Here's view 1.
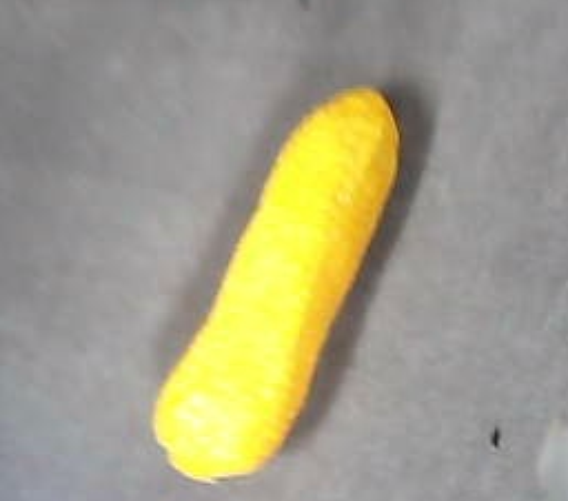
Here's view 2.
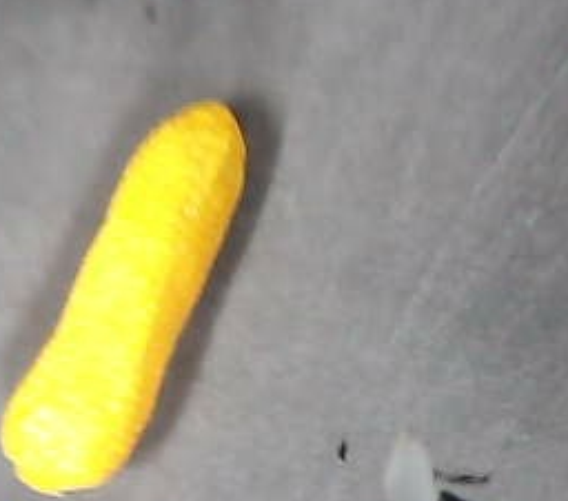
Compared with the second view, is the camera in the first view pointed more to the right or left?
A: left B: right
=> A: left
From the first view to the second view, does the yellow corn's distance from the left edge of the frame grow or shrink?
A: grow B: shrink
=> B: shrink
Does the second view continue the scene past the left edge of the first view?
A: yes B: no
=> B: no
